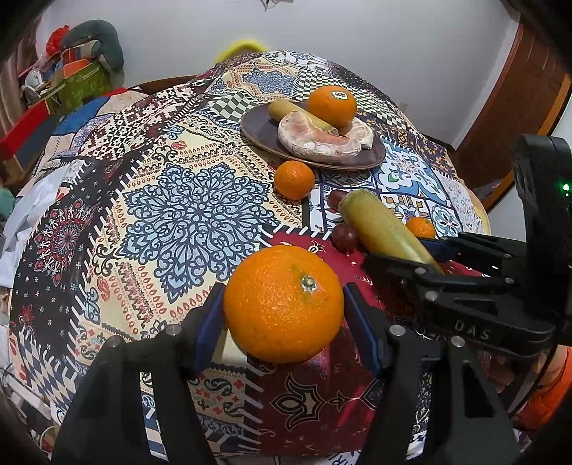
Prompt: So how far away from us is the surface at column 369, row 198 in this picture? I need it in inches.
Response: approximately 6.7 in

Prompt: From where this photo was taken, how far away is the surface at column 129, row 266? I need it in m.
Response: approximately 0.124 m

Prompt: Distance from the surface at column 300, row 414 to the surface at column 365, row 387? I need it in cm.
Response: approximately 4.3 cm

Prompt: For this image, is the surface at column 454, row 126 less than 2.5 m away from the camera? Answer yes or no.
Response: yes

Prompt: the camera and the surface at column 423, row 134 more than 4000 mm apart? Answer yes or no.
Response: no

